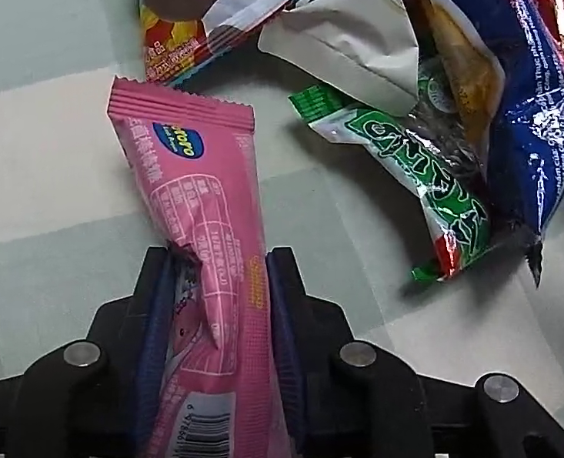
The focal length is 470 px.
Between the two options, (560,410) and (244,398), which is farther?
(560,410)

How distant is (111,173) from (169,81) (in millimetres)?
34

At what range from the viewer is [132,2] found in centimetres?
16.0

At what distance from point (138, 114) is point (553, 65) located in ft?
0.383

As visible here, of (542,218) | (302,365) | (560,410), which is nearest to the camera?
(302,365)

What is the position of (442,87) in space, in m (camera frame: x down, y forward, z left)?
(-0.046, 0.151, -0.056)

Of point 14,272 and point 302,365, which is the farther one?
point 14,272

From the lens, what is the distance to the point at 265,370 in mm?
103

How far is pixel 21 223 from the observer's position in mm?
127

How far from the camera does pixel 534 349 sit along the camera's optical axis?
14.2 cm

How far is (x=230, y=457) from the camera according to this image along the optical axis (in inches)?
3.64

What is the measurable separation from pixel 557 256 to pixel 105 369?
155mm

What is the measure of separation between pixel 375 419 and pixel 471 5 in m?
0.119

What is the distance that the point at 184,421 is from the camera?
3.60 inches

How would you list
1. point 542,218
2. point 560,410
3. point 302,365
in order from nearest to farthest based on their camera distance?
1. point 302,365
2. point 542,218
3. point 560,410

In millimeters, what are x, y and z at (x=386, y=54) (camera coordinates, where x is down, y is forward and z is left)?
(-53, 138, -34)

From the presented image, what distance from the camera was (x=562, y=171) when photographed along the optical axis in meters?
0.111

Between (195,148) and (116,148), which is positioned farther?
(116,148)

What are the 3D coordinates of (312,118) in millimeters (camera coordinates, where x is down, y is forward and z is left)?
(-34, 143, -10)

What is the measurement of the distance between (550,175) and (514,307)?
0.179 ft

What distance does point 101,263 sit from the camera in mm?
128

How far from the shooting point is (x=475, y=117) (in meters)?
0.137

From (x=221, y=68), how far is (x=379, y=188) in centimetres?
6.8
